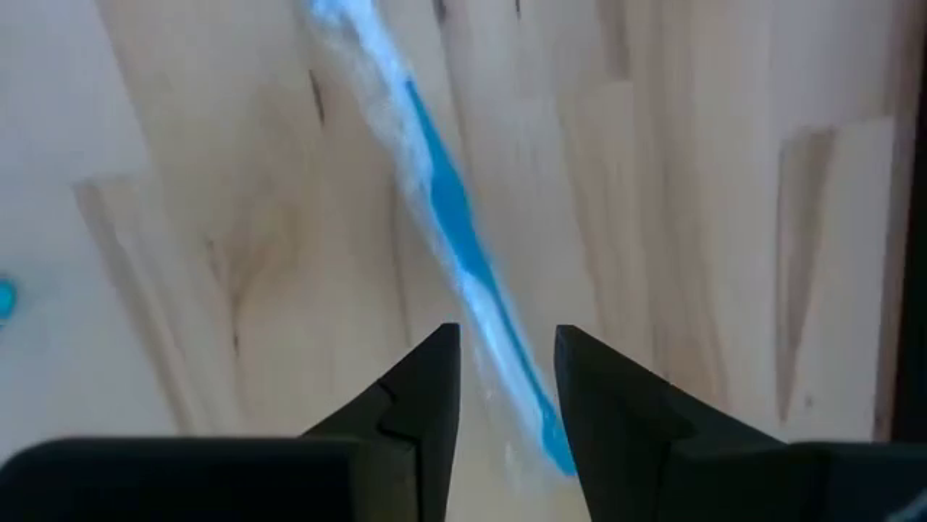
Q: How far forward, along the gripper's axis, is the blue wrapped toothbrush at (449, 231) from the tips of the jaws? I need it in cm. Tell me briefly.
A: The blue wrapped toothbrush at (449, 231): 4 centimeters.
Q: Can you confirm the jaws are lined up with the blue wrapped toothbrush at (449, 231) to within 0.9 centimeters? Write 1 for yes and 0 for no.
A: 0
